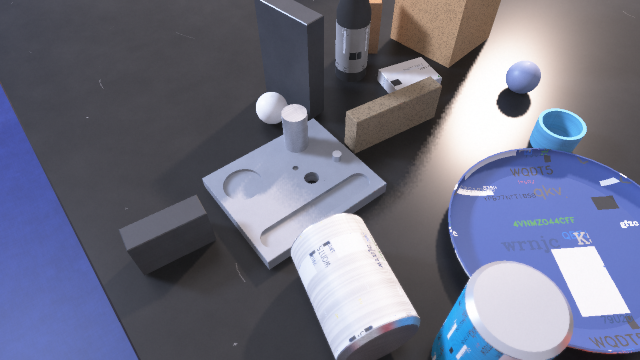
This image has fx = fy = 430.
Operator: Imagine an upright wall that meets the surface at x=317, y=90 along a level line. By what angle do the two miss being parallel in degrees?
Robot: 0 degrees.
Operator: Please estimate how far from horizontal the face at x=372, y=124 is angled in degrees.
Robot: 90 degrees.
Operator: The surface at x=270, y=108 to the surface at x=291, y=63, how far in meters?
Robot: 0.059m.
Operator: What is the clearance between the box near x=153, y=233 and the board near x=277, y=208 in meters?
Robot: 0.021m.
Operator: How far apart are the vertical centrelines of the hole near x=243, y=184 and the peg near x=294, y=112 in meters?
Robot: 0.082m.
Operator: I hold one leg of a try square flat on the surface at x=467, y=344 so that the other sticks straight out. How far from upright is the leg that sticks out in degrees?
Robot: 90 degrees.
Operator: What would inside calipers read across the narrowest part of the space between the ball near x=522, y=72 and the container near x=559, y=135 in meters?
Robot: 0.054m.
